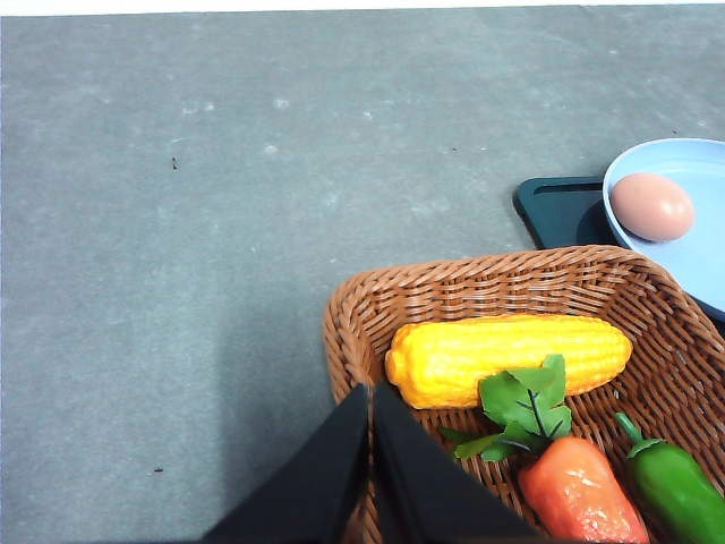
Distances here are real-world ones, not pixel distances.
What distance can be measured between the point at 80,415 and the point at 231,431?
0.264ft

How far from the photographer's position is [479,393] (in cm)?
25.2

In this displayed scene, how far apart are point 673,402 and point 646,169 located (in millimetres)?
241

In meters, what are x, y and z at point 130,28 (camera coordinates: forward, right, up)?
(0.563, -0.268, 0.264)

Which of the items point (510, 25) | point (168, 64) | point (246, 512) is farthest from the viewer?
point (510, 25)

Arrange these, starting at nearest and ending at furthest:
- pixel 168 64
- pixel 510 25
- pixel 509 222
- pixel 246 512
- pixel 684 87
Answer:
pixel 246 512 < pixel 509 222 < pixel 168 64 < pixel 684 87 < pixel 510 25

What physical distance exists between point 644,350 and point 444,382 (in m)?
0.128

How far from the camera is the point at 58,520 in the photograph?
241 mm

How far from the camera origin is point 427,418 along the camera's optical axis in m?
0.277

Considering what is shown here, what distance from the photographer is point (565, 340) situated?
0.264m

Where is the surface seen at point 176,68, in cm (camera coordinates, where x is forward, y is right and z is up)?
(51.7, -20.0, 20.3)

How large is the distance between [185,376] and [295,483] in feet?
0.775

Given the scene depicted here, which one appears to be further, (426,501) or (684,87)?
(684,87)

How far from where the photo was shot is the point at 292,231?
1.243ft

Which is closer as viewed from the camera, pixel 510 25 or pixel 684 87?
pixel 684 87

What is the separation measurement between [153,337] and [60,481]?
8.8 centimetres

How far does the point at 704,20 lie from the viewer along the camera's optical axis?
71.3 centimetres

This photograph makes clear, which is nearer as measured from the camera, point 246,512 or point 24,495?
point 246,512

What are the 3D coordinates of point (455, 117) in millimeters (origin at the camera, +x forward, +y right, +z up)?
(498, 76, 149)

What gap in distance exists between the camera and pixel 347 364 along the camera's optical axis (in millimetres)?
232

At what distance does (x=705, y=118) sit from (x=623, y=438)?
1.357 feet

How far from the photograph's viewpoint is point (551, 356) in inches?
10.08

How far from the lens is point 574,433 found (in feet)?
0.905
